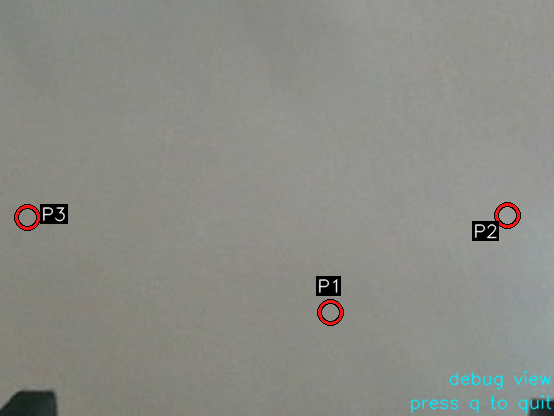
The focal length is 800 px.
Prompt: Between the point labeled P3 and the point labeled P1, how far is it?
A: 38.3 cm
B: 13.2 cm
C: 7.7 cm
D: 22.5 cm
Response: B

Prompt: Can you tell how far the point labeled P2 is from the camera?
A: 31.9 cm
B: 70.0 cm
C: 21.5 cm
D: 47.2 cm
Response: A

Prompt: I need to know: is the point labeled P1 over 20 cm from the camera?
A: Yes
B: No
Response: A

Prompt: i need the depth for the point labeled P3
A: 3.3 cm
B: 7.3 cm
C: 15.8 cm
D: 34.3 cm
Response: D

